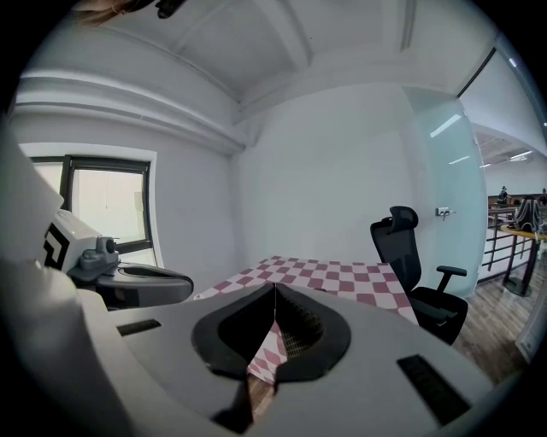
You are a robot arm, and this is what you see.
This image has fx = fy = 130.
Check whether the distance from the camera to the spot at pixel (263, 211) exceeds 7 ft. Yes or no? Answer: No.
camera to the spot at pixel (279, 168) distance pls
(in feet) Reply in plain English. Answer: The camera sees the spot at pixel (279, 168) at a depth of 4.7 ft.
Going by depth from the camera, is the spot at pixel (192, 147) the nearer one relative to the spot at pixel (370, 193)? Yes or no? Answer: No.
